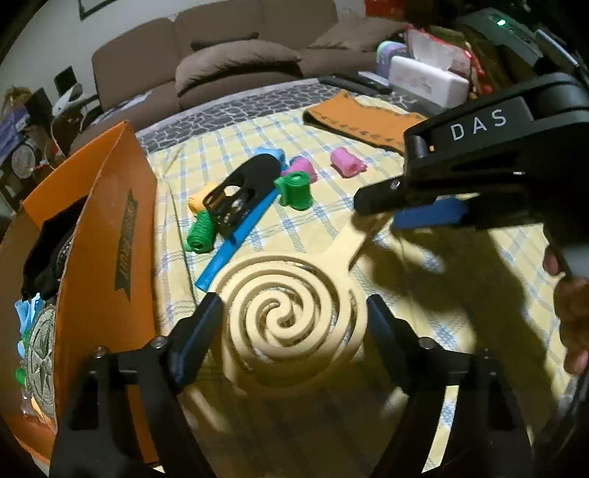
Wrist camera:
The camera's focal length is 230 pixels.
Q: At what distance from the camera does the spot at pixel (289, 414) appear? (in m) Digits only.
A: 0.099
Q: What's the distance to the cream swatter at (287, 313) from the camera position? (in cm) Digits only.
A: 11.1
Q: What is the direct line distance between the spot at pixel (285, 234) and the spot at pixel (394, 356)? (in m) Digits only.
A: 0.127
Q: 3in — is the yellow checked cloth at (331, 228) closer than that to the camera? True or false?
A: False.
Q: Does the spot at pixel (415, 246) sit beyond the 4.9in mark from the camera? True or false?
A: True.
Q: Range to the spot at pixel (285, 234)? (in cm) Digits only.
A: 18.1
